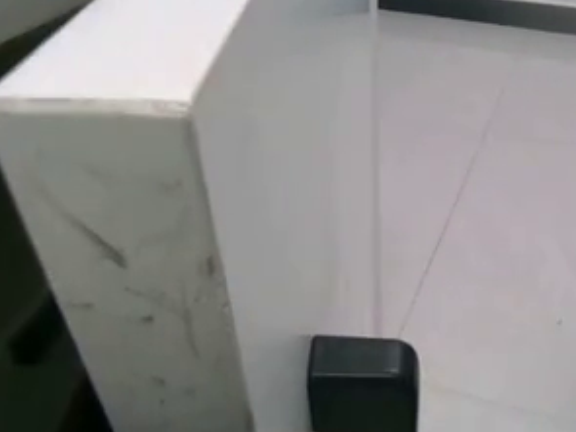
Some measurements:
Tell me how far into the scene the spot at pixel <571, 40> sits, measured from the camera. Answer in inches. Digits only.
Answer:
65
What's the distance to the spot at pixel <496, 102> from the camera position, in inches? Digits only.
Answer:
54
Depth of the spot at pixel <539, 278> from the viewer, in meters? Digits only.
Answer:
0.95
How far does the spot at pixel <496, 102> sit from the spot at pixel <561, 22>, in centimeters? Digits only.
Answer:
53
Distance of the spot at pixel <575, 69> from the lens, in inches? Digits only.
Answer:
59
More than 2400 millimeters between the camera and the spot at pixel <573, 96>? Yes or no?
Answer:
No
